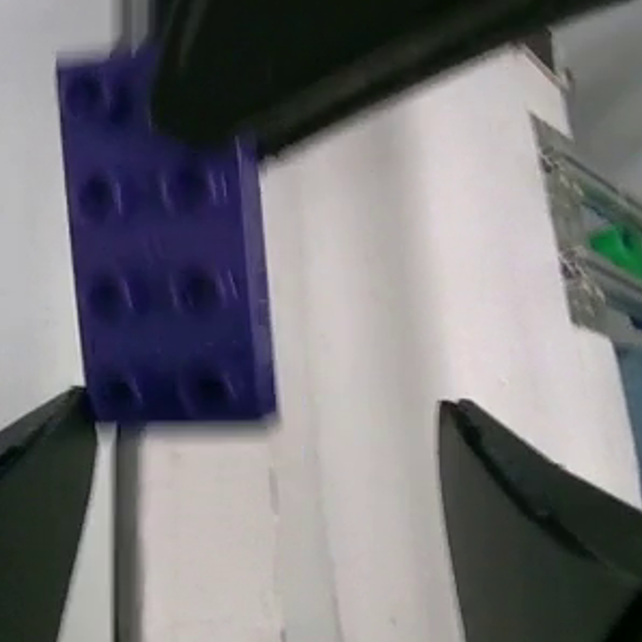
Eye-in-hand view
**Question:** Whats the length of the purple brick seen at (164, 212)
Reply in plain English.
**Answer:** Somewhere around 5.8 centimeters.

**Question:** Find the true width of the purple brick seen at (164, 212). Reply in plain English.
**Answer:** Just about 3.1 centimeters.

